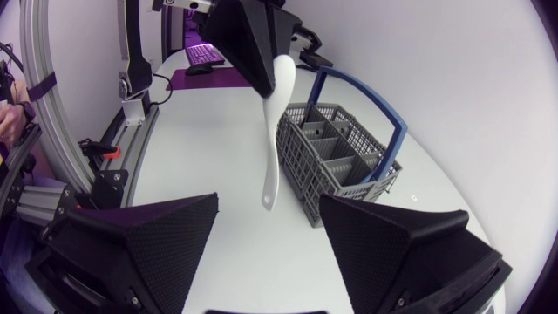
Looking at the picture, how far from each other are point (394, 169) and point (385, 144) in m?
0.306

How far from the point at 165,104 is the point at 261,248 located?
1.716 feet

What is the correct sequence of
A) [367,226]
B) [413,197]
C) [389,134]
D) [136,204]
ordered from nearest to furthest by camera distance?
[367,226] → [136,204] → [413,197] → [389,134]

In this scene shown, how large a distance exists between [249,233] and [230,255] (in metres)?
0.050

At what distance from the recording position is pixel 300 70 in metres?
1.008

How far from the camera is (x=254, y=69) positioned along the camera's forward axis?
4.62 inches

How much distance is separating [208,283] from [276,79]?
0.267m

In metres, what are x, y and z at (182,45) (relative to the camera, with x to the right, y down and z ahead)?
(-2.065, -2.367, 3.874)

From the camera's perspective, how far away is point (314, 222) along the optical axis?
308 millimetres

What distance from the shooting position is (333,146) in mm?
340

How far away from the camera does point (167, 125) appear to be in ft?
1.570

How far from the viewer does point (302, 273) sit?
0.815 feet

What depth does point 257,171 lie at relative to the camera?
40.0cm

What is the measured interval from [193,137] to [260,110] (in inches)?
8.89

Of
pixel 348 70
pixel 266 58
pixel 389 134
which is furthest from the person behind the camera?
pixel 348 70

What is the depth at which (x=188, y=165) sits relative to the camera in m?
0.384

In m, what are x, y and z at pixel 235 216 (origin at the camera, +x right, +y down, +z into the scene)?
(-0.059, 0.116, 0.313)

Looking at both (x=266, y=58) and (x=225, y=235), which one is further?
(x=225, y=235)

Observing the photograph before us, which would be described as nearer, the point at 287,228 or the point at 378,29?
the point at 287,228

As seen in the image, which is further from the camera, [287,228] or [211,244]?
[287,228]

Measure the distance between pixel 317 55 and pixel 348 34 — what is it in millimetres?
270

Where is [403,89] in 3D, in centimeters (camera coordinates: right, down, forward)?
(55.0, -24.0, 66.7)

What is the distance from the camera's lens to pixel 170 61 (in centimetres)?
92.9
